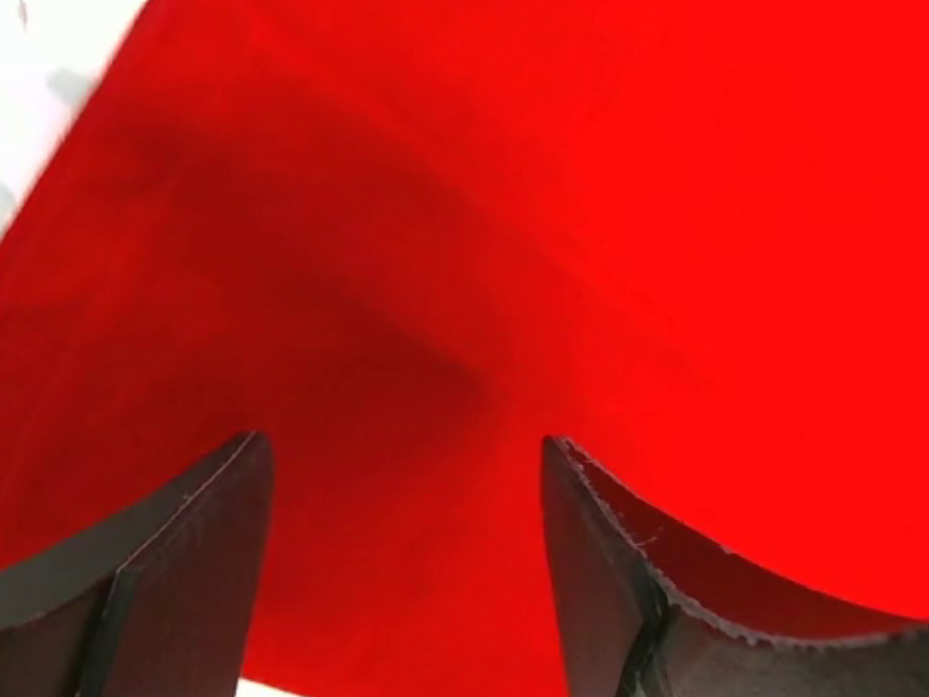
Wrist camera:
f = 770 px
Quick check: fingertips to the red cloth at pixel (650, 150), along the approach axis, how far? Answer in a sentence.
Moving straight along its axis, the tool tip reaches the level of the red cloth at pixel (650, 150) after 5.7 cm.

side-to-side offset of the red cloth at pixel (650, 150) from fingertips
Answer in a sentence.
The lateral shift required before the jaws line up with the red cloth at pixel (650, 150) is 5.3 cm to the right.

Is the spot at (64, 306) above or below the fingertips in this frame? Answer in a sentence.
The spot at (64, 306) appears above the fingertips in the frame.

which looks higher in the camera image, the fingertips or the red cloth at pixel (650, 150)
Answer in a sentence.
The red cloth at pixel (650, 150) is higher in the camera image.

